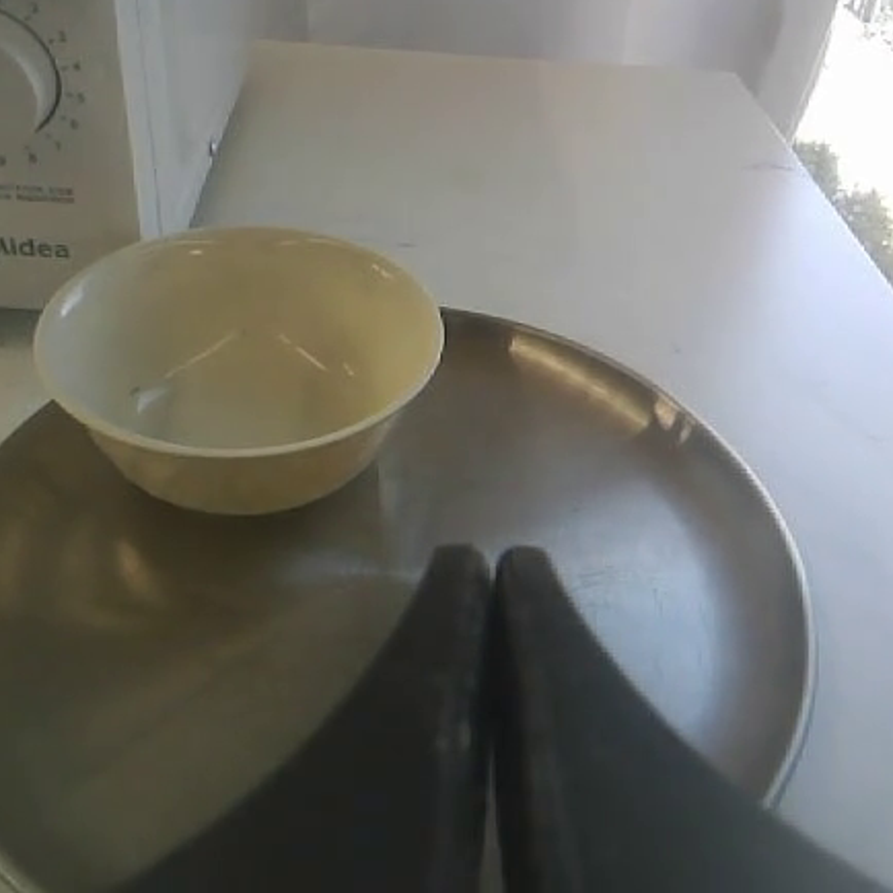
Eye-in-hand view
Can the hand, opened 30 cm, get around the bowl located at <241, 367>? Yep.
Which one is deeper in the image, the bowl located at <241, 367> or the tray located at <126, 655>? bowl
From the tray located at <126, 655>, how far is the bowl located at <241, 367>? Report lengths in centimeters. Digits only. 12.5
